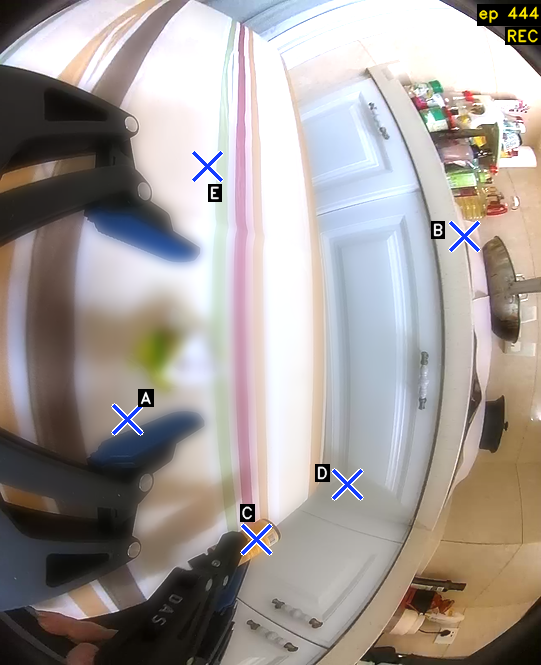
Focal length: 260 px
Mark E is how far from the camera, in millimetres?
About 165 mm
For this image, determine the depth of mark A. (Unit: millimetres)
About 127 mm
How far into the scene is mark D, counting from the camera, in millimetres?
About 591 mm
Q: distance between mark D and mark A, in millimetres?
About 668 mm
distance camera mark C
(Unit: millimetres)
About 141 mm
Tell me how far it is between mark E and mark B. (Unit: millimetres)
About 519 mm
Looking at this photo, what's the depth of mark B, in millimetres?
About 378 mm
